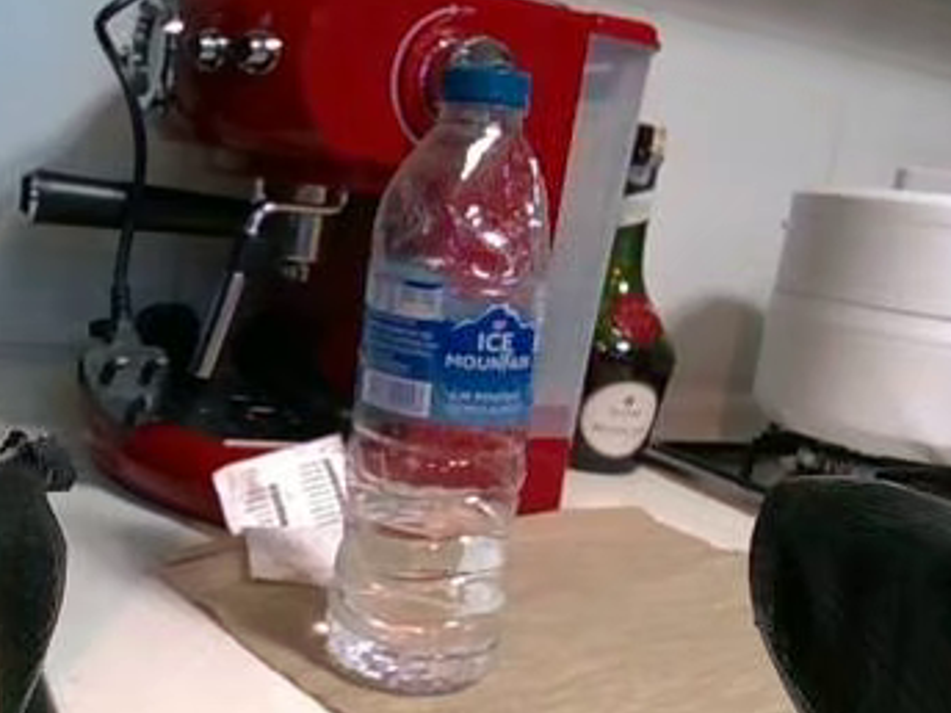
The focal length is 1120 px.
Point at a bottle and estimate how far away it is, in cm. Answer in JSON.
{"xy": [463, 244], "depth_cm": 36.2}
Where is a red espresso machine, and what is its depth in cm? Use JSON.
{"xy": [291, 59], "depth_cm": 51.4}
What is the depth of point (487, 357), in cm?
36.8
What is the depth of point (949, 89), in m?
1.005
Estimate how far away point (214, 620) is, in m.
0.443
